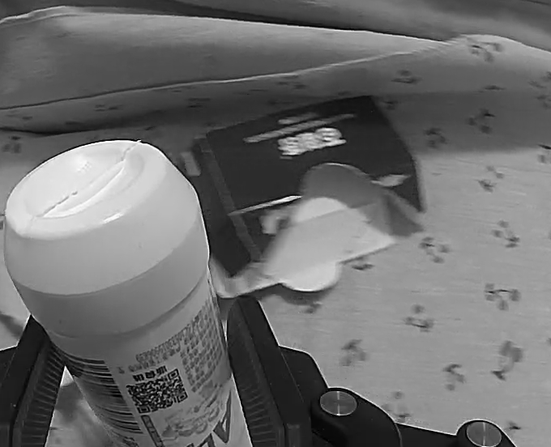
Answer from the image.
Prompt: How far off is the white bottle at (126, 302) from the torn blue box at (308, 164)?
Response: about 5.8 inches

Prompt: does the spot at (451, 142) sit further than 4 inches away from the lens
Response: yes

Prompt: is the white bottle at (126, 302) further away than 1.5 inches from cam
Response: yes

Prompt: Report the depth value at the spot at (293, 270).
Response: about 8.8 inches

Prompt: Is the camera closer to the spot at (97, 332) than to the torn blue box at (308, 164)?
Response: yes

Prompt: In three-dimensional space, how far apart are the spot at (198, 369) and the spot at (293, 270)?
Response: about 4.9 inches

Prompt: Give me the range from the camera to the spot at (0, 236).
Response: about 9.7 inches

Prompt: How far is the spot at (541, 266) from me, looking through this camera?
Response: about 8.7 inches

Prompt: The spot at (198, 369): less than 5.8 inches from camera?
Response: yes

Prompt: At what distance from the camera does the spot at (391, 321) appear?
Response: about 8.6 inches

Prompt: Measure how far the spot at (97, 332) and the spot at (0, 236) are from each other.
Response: about 8.0 inches

